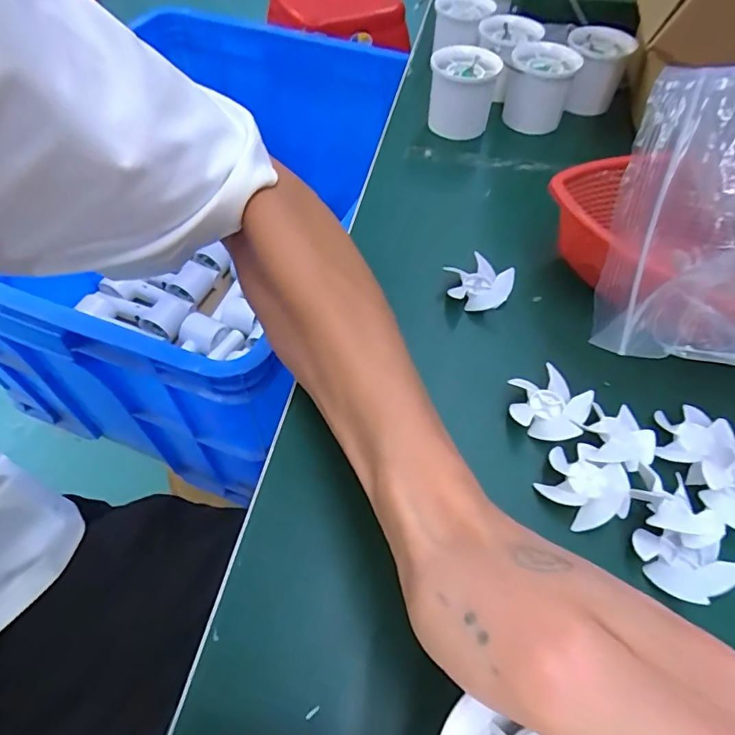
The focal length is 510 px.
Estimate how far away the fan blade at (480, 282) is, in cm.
32.5
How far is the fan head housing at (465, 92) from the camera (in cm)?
42.9
